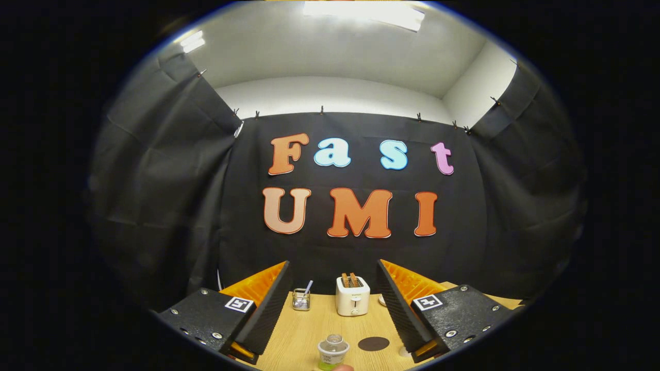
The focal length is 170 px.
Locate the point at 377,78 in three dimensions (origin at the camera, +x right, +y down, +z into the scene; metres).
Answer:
(0.628, -1.932, 1.898)

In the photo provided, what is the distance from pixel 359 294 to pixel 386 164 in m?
0.803

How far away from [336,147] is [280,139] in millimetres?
400

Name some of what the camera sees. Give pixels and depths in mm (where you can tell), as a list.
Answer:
- wall (154,206)
- toaster (352,299): 479 mm
- small clear bottle (332,353)
- coaster (373,343)

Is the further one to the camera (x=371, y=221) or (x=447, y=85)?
(x=447, y=85)

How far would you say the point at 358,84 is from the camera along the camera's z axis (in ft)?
6.291

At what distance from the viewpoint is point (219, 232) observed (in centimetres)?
81.1

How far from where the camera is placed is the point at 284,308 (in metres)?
0.517

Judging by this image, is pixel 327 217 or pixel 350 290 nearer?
pixel 350 290

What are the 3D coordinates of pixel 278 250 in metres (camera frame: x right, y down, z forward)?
(-0.306, 0.363, 0.829)

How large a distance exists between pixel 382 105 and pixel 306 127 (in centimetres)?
128.0

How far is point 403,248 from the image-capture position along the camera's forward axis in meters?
0.805

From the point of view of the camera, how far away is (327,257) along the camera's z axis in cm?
80.5

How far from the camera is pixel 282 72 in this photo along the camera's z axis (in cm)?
177.0

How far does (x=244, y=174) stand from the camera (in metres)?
0.965

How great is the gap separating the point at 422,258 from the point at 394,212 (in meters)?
0.355

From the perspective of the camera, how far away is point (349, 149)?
101.4 cm
